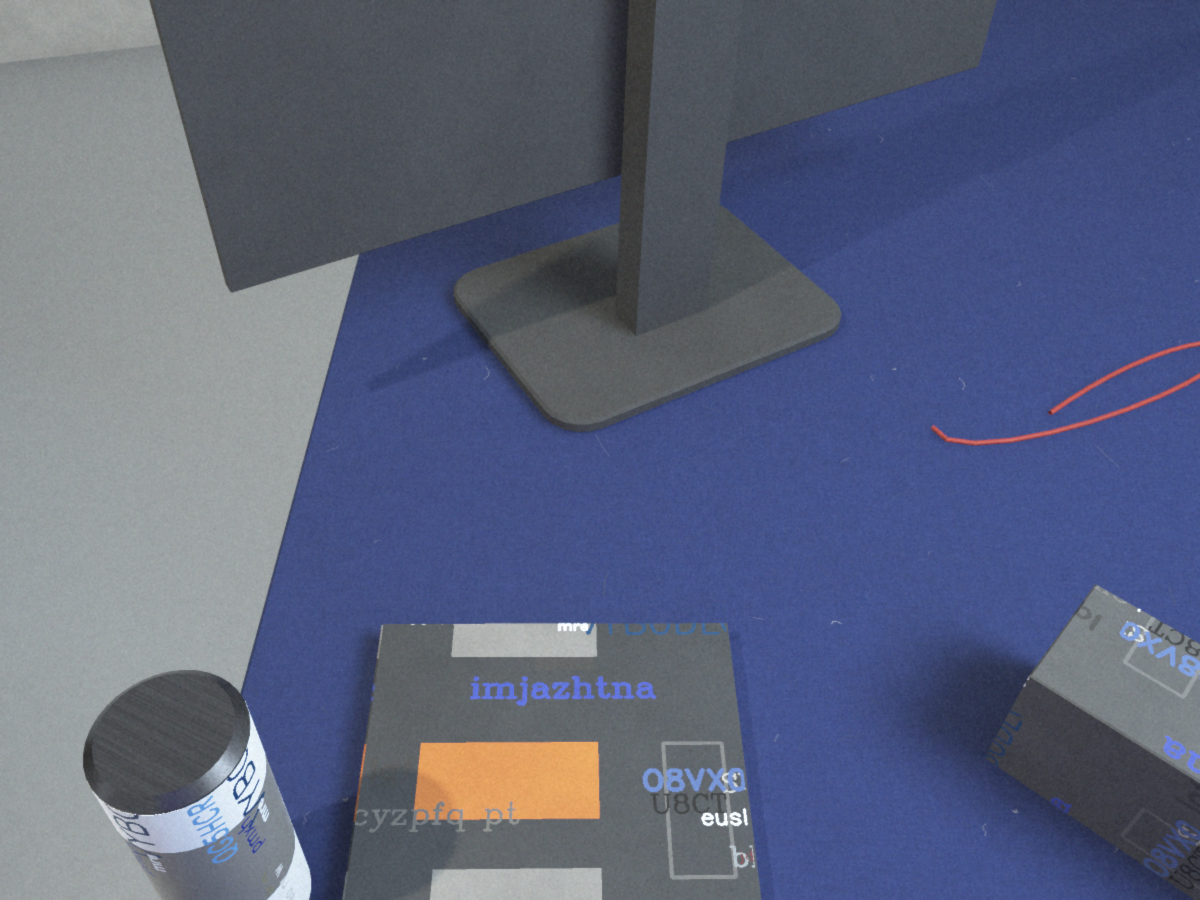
<question>Which object has the greater depth, the can located at (194, 791) or the spot at (663, 375)?</question>
<answer>The spot at (663, 375).</answer>
<question>Which object has the greater depth, the spot at (526, 891) or the monitor located at (534, 120)?</question>
<answer>The monitor located at (534, 120).</answer>
<question>Which object has the greater depth, the spot at (639, 699) or the spot at (43, 598)?</question>
<answer>The spot at (43, 598).</answer>
<question>Which object has the greater depth, the spot at (726, 178) or the spot at (519, 663)?</question>
<answer>The spot at (726, 178).</answer>
<question>Depth of the spot at (592, 782) from the viewer?</question>
<answer>Around 484 millimetres.</answer>
<question>I need the actual distance from the spot at (526, 891) to the monitor located at (534, 120), not the on-screen one.</question>
<answer>Around 382 millimetres.</answer>
<question>What is the true 3D distance from the spot at (519, 663) to the can located at (194, 791)?</question>
<answer>Around 198 millimetres.</answer>
